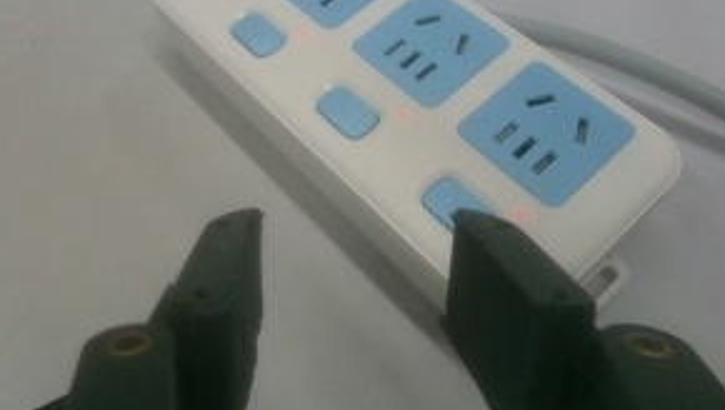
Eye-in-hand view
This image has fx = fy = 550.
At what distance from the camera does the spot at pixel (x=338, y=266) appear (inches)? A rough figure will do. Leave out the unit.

7

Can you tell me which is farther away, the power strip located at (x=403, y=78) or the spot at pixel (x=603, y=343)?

power strip located at (x=403, y=78)

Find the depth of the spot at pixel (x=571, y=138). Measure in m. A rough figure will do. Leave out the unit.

0.15

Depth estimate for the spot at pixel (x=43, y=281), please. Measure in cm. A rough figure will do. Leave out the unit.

17

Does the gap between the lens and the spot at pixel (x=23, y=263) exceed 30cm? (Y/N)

N

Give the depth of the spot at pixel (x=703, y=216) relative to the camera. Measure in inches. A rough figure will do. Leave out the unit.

7

